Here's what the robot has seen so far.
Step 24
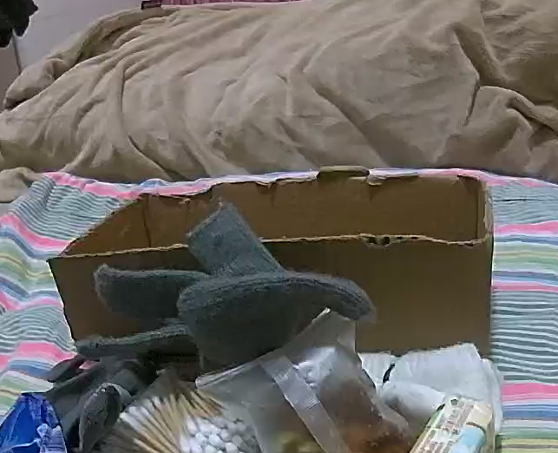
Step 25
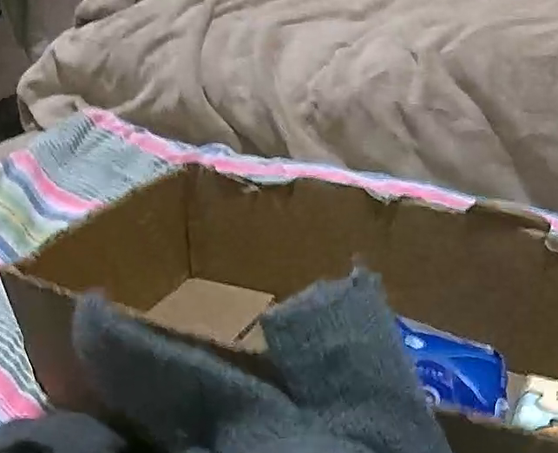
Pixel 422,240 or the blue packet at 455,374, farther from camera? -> Pixel 422,240.
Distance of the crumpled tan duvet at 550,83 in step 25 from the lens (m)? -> 0.340 meters.
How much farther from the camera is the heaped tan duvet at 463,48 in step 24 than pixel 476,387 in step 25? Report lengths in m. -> 0.302 meters.
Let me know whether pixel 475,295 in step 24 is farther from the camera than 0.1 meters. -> Yep.
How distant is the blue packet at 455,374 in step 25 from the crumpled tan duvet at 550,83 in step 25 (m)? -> 0.258 meters.
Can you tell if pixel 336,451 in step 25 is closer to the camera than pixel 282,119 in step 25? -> Yep.
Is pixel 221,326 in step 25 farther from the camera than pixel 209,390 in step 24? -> Yep.
